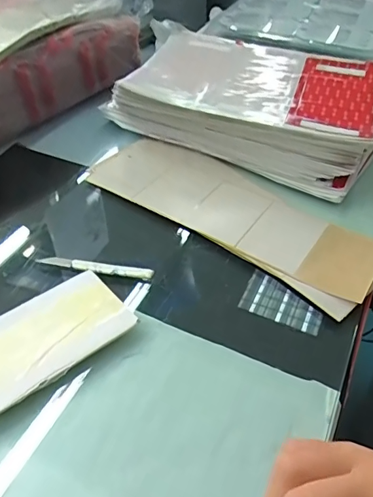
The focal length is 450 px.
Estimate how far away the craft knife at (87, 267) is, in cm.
42.5
